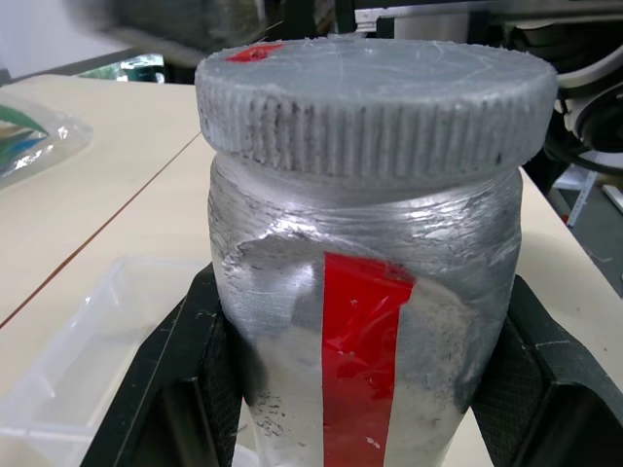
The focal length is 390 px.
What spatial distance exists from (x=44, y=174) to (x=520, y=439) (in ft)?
1.492

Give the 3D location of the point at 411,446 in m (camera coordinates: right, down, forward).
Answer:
(0.019, 0.040, 0.072)

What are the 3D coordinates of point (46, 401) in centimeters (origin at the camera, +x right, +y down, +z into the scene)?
(-12.5, 7.9, 17.9)

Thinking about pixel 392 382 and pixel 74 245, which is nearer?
pixel 392 382

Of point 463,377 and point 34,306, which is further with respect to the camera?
point 34,306

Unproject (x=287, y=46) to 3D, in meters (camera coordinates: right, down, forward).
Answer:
(-0.005, -0.036, 0.072)

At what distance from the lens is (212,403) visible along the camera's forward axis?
0.062m

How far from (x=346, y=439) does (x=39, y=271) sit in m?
0.277

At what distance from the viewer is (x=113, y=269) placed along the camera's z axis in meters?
0.240

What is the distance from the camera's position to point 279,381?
0.067m

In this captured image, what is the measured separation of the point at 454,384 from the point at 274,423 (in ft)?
0.113

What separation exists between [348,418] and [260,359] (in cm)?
1.9

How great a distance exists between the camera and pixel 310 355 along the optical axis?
6.2cm

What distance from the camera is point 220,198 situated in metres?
0.061

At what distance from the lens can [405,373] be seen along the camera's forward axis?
0.200ft

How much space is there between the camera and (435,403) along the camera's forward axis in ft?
0.216

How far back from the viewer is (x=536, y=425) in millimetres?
60

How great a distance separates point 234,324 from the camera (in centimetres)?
6.7

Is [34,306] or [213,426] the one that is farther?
[34,306]

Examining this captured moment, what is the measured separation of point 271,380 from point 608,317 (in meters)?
0.280

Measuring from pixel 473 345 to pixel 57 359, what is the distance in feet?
0.684
